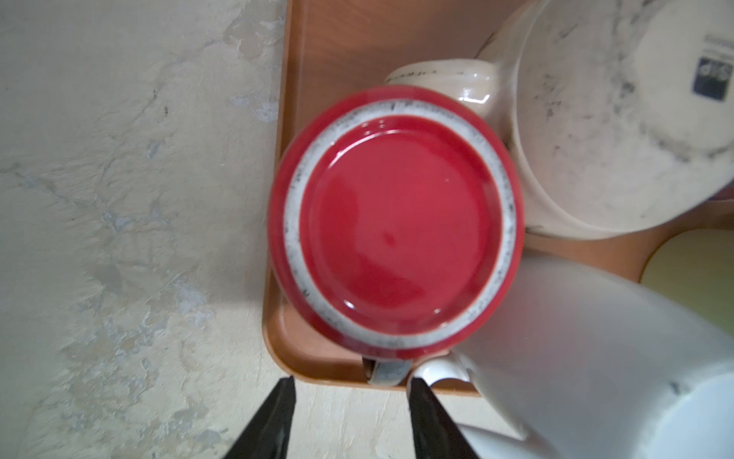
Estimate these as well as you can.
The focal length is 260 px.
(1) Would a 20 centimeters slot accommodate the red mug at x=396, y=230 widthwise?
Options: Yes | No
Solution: Yes
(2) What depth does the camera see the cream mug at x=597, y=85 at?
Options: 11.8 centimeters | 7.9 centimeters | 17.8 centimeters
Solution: 7.9 centimeters
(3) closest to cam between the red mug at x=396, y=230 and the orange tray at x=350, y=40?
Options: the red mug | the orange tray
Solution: the red mug
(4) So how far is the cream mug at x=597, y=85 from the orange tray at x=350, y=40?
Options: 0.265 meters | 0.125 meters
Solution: 0.125 meters
